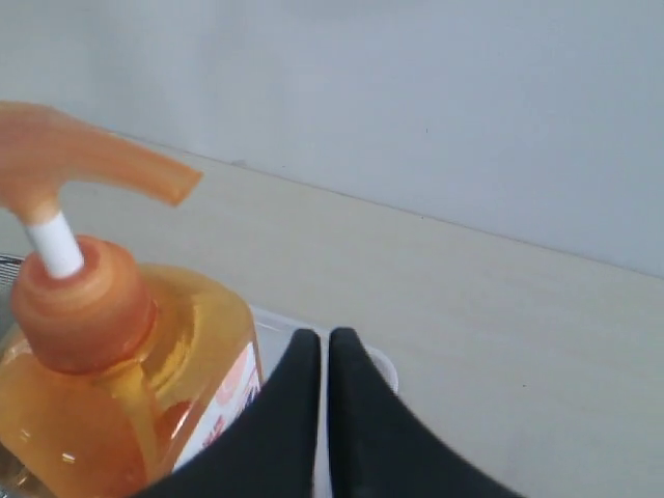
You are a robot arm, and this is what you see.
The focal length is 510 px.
Estimate how far from the lens the surface at (x=554, y=176) is. Roughly 44.3 cm from the viewpoint.
What is the Euclidean distance between the surface at (x=43, y=254) and the surface at (x=218, y=321)? Looks like 6.2 cm.
the surface at (x=218, y=321) further from lens than the surface at (x=76, y=375) Yes
